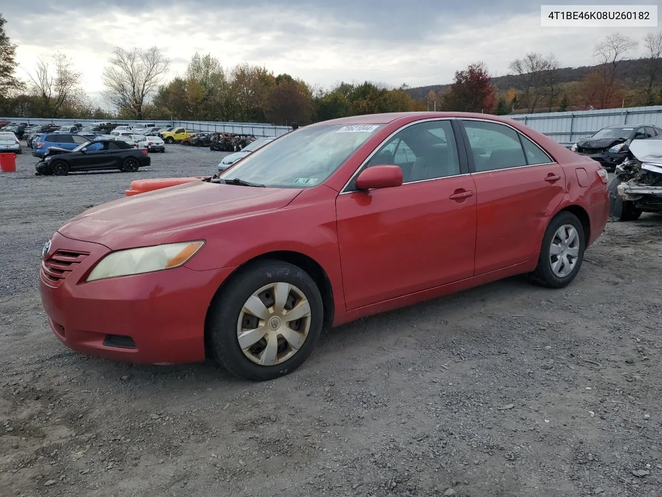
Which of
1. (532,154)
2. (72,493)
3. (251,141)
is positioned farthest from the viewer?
(251,141)

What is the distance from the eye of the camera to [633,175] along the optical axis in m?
8.11

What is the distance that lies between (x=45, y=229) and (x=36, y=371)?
6226 millimetres

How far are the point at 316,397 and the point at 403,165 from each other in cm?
175

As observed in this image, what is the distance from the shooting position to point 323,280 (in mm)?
3352

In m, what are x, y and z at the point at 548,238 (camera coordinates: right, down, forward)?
(1.92, -0.08, 4.54)

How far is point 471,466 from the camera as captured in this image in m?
2.36

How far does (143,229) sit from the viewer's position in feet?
9.65

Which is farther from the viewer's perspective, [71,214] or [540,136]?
[71,214]

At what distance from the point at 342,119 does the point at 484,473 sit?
290 cm

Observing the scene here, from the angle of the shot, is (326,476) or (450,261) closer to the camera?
(326,476)

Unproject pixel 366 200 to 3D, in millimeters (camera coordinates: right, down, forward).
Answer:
(240, -323, 3436)

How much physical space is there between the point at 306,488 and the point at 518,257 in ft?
9.48

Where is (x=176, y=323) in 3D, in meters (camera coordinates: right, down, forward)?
(-0.85, 0.42, 2.84)

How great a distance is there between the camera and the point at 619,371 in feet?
10.5

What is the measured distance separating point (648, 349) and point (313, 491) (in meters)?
2.63

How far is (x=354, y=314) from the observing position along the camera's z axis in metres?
3.49

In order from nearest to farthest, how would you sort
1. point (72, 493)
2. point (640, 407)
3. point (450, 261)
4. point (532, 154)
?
point (72, 493) < point (640, 407) < point (450, 261) < point (532, 154)

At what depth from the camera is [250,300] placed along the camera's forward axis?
9.79 feet

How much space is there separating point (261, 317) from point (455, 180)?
1.86 meters

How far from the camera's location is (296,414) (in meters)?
2.82

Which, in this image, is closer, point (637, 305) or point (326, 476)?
point (326, 476)

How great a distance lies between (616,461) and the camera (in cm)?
236
